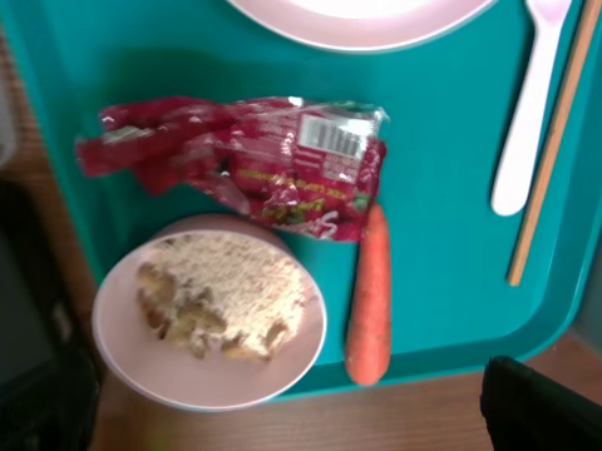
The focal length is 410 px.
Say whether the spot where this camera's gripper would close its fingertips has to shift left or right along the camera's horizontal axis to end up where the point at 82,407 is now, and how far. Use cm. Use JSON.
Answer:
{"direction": "left", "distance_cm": 4.6}

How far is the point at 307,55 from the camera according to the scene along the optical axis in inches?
7.95

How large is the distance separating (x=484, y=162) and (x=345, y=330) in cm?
14.0

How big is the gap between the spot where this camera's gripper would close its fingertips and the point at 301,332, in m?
0.146

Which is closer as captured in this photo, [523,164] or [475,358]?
[523,164]

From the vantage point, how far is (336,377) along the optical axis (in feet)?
0.950

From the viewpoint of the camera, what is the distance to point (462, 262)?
26.8 cm

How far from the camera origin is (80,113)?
0.202 metres

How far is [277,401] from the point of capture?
12.32 inches

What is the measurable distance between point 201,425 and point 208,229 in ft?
0.665

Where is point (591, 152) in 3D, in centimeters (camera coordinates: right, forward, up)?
(16.6, 23.6, 4.2)

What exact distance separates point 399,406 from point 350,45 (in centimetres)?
27.5

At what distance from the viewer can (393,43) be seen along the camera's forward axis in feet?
0.598

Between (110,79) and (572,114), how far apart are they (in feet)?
0.814

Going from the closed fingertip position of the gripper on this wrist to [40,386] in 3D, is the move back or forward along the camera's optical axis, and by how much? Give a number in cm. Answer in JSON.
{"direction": "back", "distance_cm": 2.1}

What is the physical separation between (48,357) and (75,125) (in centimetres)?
13.0

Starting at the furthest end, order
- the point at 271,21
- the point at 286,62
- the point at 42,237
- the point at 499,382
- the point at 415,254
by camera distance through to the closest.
the point at 415,254
the point at 42,237
the point at 286,62
the point at 271,21
the point at 499,382

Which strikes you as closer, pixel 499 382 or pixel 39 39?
pixel 499 382

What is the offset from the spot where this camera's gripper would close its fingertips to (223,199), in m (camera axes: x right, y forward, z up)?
(-0.036, 0.113, 0.047)

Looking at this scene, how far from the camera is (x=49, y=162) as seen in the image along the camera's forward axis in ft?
0.699

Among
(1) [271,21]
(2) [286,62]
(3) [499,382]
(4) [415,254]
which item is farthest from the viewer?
(4) [415,254]

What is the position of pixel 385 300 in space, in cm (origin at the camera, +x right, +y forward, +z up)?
(5.2, 25.2, -4.6)

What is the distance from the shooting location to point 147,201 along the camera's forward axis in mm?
226

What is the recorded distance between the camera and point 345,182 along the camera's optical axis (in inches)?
8.29

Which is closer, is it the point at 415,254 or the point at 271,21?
the point at 271,21

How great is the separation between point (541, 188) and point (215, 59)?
0.653 feet

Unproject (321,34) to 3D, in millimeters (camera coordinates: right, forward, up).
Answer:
(9, 180, 85)
